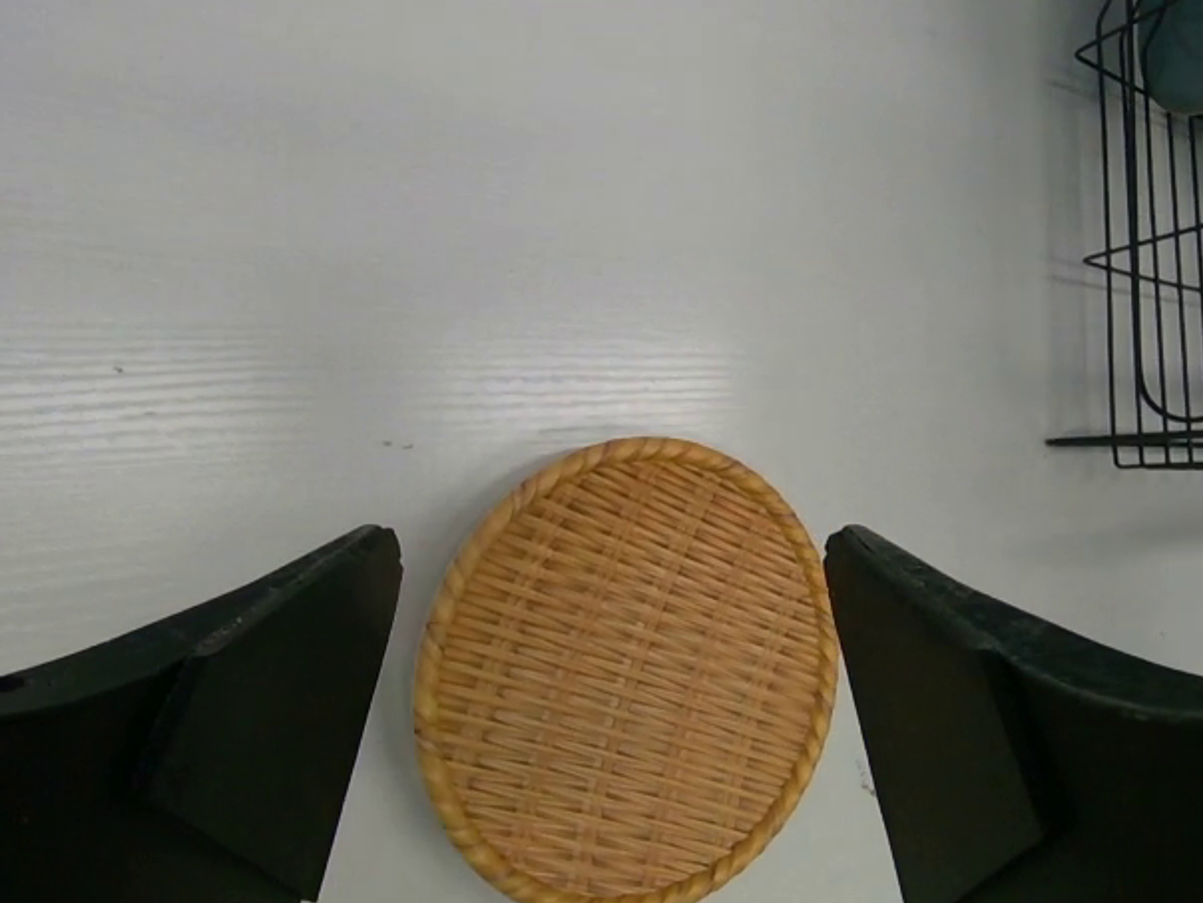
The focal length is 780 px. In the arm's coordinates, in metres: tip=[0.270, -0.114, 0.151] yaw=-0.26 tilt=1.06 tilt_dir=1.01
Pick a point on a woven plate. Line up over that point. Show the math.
Woven plate: at (628, 678)
Going straight down, the gripper lands at: (442, 531)
Error right in the picture ≈ 0.068 m
Error up in the picture ≈ -0.056 m
Picture right, in the arm's axes = (cos(yaw), sin(yaw)) = (cos(-0.26), sin(-0.26)) = (0.966, -0.257)
Picture up, in the arm's axes = (-sin(yaw), cos(yaw)) = (0.257, 0.966)
Move = error right × picture right + error up × picture up = 0.068 × (0.966, -0.257) + (-0.056) × (0.257, 0.966) = (0.051, -0.072) m
Target = tip + move = (0.270, -0.114) + (0.051, -0.072) = (0.321, -0.186) m
Distance to move = √(0.051² + (-0.072)²) = 0.088 m
Lined up already (within 0.02 m)? 0.088 ≥ 0.02, so no
